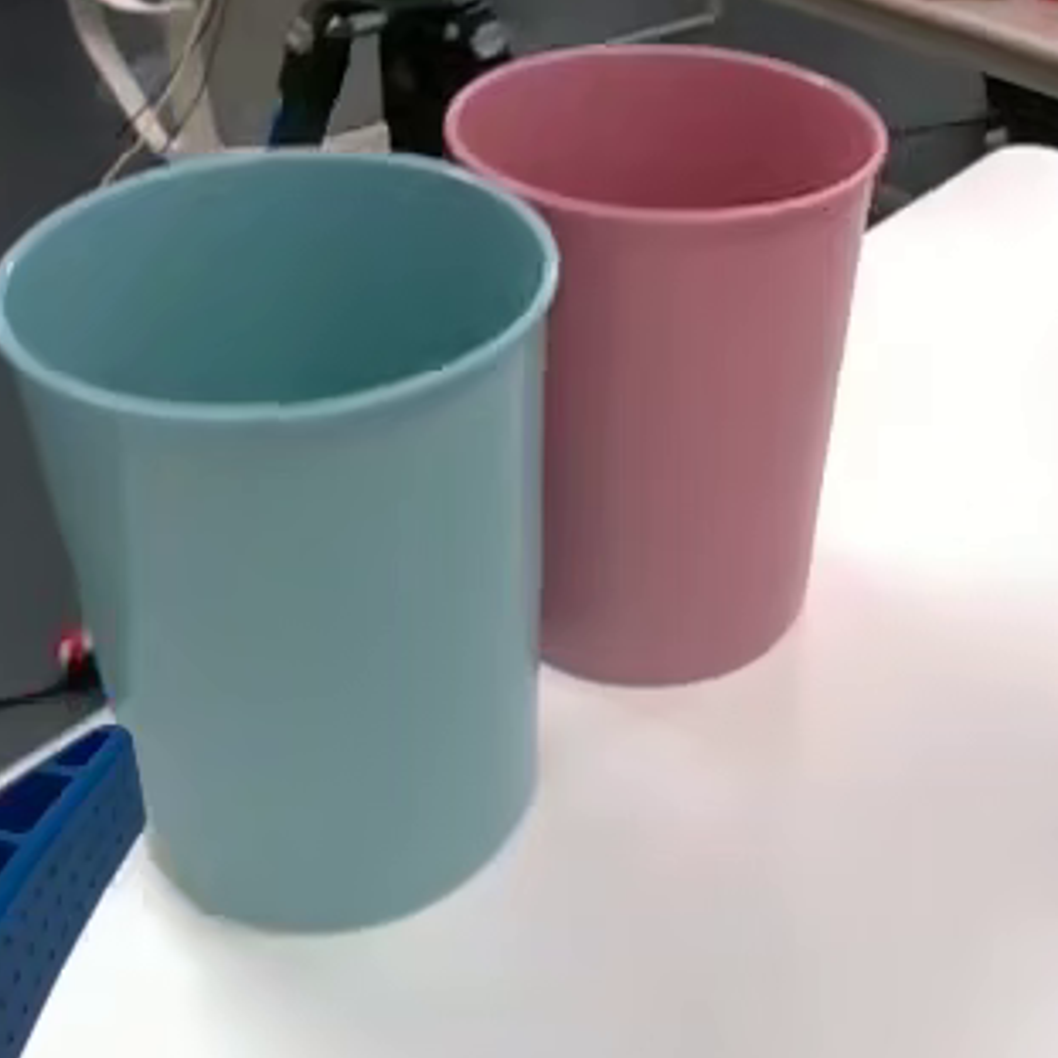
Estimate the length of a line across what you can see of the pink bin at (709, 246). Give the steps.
Real size ≈ 26.3 cm
Edges: (650, 50), (764, 651)
Size in pixels = √((764 − 650)² + (651 − 50)²) = 612 px
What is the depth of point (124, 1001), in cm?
43.6
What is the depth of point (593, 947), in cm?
45.6
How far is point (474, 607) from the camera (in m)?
0.406
